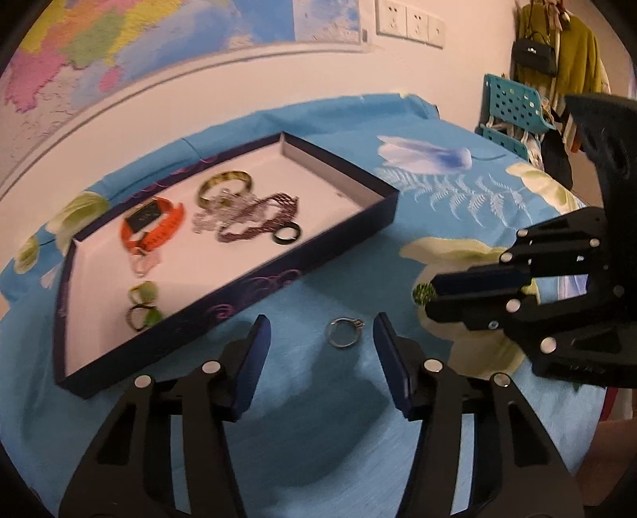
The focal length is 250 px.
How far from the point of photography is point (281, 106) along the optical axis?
0.33m

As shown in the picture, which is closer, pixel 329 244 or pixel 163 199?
pixel 329 244

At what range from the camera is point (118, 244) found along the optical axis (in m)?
0.19

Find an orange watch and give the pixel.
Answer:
(153, 227)

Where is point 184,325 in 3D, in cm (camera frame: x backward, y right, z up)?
(-12.0, -7.8, -3.9)

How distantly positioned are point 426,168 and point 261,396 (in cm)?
28.6

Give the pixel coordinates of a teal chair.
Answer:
(514, 108)

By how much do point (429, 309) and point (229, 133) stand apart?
32.8cm

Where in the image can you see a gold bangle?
(225, 185)

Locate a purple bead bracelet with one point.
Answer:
[259,223]

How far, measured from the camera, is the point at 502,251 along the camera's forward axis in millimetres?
169

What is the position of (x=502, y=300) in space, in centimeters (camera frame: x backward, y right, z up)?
(-9.3, 8.8, -2.1)

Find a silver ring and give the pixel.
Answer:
[343, 333]

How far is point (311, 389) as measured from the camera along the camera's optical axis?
0.379 feet

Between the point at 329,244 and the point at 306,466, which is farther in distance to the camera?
the point at 329,244

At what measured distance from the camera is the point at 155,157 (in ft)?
0.84

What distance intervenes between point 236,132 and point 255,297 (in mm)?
268

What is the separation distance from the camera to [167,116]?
24.5 cm

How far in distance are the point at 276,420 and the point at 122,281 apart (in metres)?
0.17

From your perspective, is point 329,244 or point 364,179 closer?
point 329,244

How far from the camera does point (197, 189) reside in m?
0.24

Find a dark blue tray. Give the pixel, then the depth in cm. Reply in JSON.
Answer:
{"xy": [327, 249], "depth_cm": 16.2}

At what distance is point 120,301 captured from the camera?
0.15m
